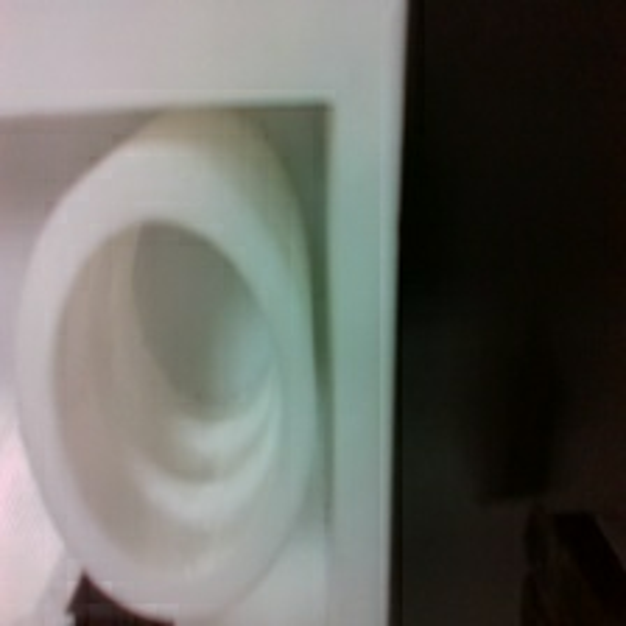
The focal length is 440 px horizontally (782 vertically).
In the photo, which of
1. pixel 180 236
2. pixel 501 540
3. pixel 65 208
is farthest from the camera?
pixel 501 540

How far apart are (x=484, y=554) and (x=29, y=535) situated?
8.7 centimetres

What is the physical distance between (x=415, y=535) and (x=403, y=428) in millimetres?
14

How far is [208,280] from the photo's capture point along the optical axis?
69 millimetres

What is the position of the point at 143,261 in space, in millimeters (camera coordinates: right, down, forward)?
(-26, -4, 66)

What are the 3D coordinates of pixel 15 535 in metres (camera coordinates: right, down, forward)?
(-0.056, 0.024, 0.082)

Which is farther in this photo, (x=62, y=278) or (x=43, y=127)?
(x=43, y=127)

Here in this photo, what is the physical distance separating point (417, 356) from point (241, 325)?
31mm

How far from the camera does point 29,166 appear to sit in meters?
0.068

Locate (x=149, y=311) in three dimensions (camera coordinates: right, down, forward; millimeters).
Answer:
(-26, 0, 68)

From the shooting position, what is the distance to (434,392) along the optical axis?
79mm

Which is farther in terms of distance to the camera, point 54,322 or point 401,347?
point 401,347

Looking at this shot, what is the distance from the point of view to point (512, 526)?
86mm

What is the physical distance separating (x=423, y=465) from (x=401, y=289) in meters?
0.021

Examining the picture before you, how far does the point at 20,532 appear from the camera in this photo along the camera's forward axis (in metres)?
0.082

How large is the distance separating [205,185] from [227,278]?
27 mm

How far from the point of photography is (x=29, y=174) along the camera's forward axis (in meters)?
0.069

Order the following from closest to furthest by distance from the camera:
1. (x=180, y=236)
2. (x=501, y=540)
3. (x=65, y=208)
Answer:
1. (x=65, y=208)
2. (x=180, y=236)
3. (x=501, y=540)

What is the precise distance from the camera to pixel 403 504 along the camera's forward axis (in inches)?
3.31

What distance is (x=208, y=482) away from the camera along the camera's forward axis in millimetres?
60

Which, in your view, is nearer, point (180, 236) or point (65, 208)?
point (65, 208)

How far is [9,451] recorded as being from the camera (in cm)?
7.8
